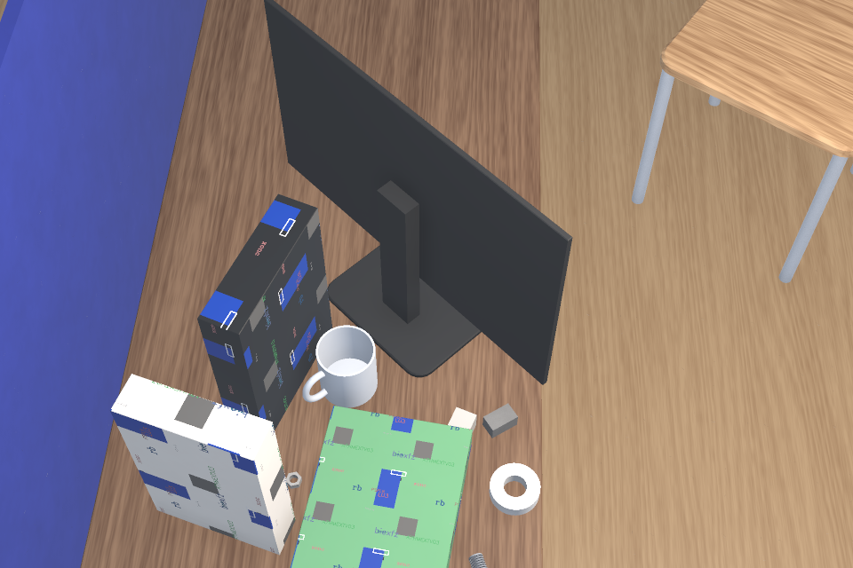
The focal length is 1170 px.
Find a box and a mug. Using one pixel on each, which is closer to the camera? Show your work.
Box: at (207, 462), depth: about 137.2 cm
Mug: at (345, 358), depth: about 171.9 cm
Depths: 137.2 < 171.9
Answer: box
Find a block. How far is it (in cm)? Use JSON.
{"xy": [499, 421], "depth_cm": 164.0}
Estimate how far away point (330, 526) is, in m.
1.52
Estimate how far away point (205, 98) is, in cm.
201.3
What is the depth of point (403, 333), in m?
1.74
